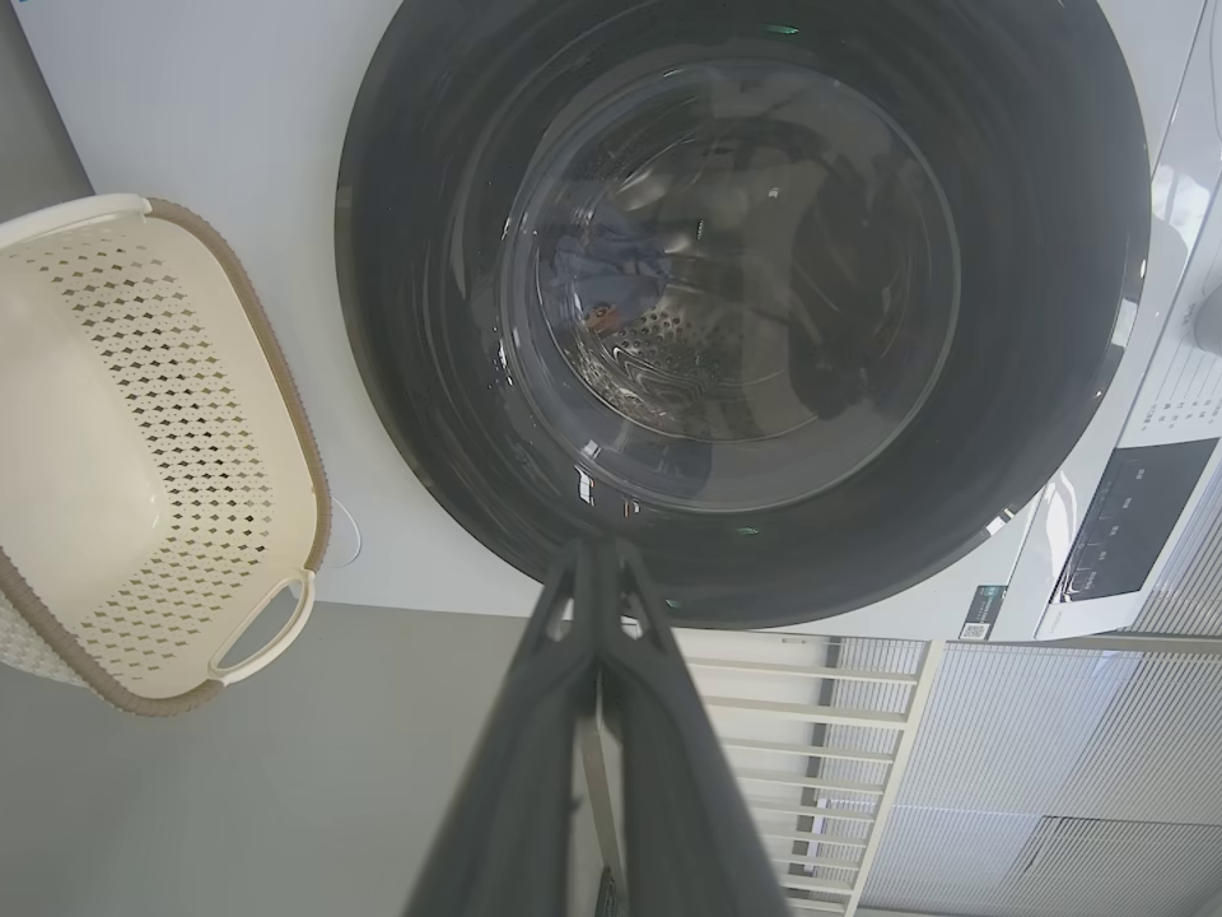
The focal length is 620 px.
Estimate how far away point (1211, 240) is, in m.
0.33
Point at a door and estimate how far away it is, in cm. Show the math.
Location: (413, 255)
Opposite edges: (345, 314), (1113, 314)
Span in the image = 1113 - 345 = 768 px
True span ≈ 44.2 cm
Depth = focal length · true span / span in the image = 620 · 44.2 / 768 = 35.7 cm
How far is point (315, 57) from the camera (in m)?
0.35
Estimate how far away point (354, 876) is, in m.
0.76
